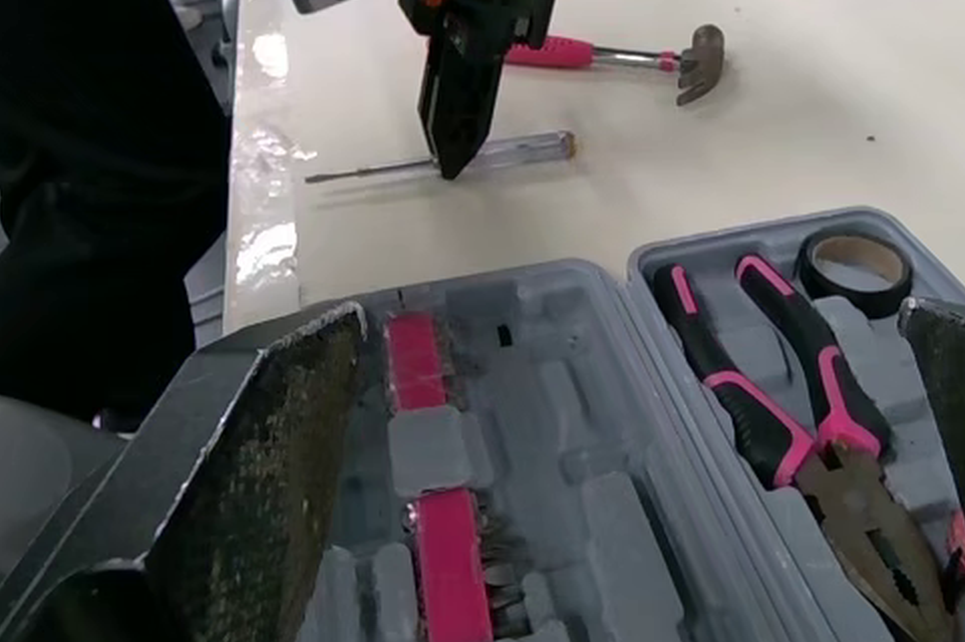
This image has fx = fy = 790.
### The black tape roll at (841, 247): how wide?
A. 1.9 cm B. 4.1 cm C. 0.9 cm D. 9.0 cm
B

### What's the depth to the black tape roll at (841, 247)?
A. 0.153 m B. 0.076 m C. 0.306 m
C

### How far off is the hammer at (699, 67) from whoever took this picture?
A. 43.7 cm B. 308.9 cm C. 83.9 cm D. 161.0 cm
A

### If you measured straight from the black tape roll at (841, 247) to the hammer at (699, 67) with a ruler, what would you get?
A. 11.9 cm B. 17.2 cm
B

